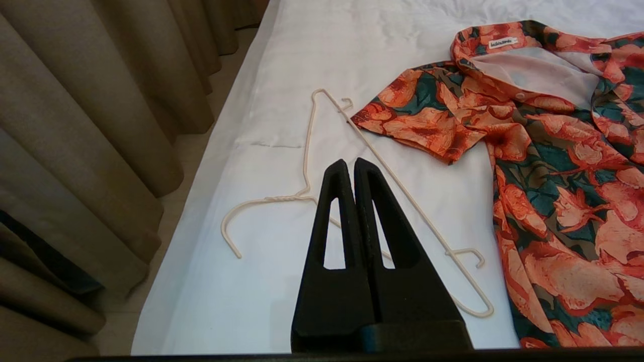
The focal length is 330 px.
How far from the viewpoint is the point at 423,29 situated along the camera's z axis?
0.720m

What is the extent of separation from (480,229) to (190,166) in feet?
3.842

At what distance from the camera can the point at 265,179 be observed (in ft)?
1.363

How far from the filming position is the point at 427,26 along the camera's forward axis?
0.731 m

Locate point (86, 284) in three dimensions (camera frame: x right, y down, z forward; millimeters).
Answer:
(-581, 250, 796)

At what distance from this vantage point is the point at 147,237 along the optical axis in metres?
0.937

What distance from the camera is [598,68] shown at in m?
0.529

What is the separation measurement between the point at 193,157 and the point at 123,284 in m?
0.618

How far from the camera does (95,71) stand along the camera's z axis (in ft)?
2.620

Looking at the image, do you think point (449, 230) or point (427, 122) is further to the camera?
point (427, 122)

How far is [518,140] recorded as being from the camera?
0.420 m

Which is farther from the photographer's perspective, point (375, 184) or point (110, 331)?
point (110, 331)

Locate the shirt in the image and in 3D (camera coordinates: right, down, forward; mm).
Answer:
[553,150], at (306, -44, 428)

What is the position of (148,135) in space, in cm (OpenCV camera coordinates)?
(-54.4, -15.2, 101.9)

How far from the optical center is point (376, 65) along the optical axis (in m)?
0.612

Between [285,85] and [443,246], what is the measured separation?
36.5 cm

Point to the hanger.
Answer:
(398, 186)

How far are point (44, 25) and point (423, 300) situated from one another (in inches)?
35.92

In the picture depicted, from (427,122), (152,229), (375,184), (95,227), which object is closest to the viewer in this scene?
(375,184)
